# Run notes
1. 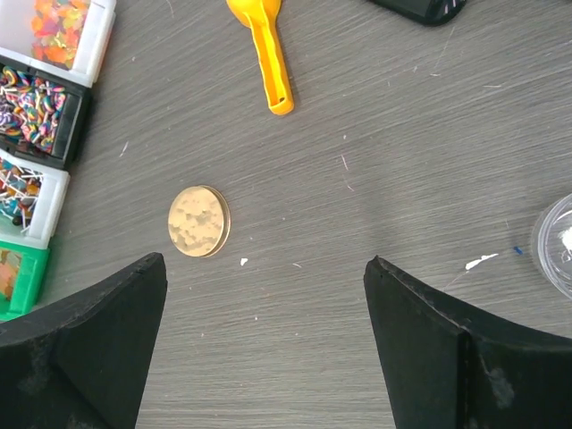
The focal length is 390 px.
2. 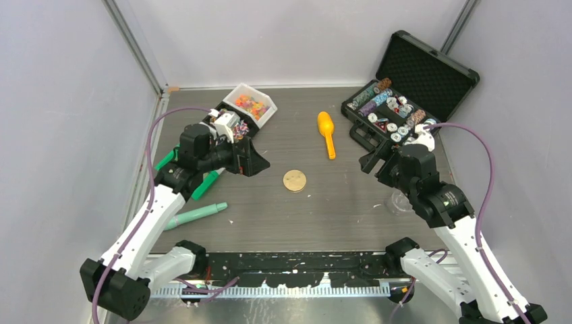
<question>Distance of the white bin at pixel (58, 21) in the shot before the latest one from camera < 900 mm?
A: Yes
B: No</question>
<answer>A</answer>
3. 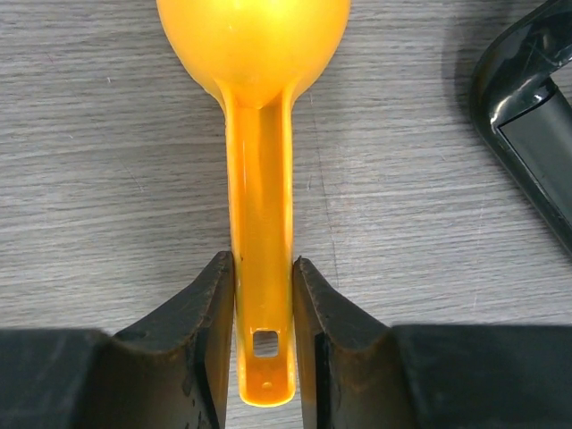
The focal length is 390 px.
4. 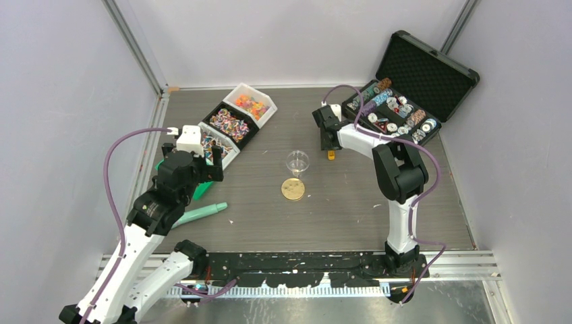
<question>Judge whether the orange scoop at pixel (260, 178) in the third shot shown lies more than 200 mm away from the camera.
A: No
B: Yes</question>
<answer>A</answer>
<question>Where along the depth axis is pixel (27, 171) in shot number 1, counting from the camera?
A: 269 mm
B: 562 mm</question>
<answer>B</answer>
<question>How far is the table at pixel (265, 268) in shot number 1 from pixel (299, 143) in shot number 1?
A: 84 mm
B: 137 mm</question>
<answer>B</answer>
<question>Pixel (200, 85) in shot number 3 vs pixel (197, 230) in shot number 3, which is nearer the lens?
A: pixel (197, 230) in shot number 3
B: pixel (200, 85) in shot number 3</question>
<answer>B</answer>
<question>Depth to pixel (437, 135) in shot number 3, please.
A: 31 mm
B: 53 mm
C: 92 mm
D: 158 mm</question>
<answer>D</answer>
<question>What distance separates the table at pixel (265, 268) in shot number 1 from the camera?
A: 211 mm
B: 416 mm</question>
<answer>B</answer>
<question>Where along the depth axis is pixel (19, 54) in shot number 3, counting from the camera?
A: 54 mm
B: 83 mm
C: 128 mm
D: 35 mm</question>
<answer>C</answer>
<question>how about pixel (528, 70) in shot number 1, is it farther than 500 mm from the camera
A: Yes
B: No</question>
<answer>B</answer>
